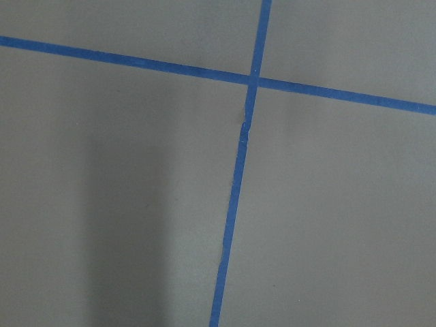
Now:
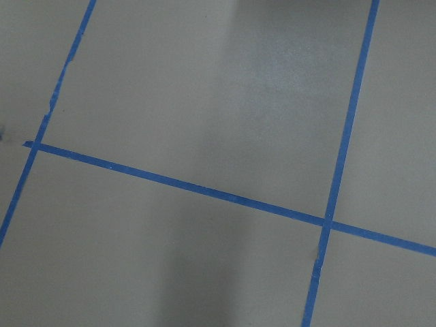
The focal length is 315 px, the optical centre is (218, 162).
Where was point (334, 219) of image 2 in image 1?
[260, 75]
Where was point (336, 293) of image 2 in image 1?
[266, 155]
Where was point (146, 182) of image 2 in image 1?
[31, 55]
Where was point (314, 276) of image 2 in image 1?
[242, 141]
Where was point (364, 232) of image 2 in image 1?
[295, 86]
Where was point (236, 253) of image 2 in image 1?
[152, 127]
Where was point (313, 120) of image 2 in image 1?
out of view
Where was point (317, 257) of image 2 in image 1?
[244, 120]
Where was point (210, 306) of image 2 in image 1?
[131, 187]
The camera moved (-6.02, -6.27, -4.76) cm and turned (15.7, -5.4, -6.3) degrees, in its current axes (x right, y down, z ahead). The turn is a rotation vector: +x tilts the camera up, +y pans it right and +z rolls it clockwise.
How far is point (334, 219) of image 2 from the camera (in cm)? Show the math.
Same point in image 1: (260, 75)
Lens distortion: small
Corrected for the turn = (260, 75) rotated by (-15.7, 5.4, 6.3) degrees = (293, 169)
Shift in y = 169 - 219 = -50 px
Pixels from centre = 169 - 162 = 7 px
Depth = (focal length × move down - pixels from centre × move ahead) / shift = (315 × (-6.27) - 7 × (-4.76)) / (-50) = (-1975.05 - (-33.32)) / (-50) = -1941.73 / (-50) = 38.8 cm
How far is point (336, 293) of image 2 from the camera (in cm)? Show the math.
Same point in image 1: (266, 155)
Lens distortion: small
Corrected for the turn = (266, 155) rotated by (-15.7, 5.4, 6.3) degrees = (295, 251)
Shift in y = 251 - 293 = -42 px
Pixels from centre = 251 - 162 = 89 px
Depth = (focal length × move down - pixels from centre × move ahead) / shift = (315 × (-6.27) - 89 × (-4.76)) / (-42) = (-1975.05 - (-423.64)) / (-42) = -1551.41 / (-42) = 36.9 cm
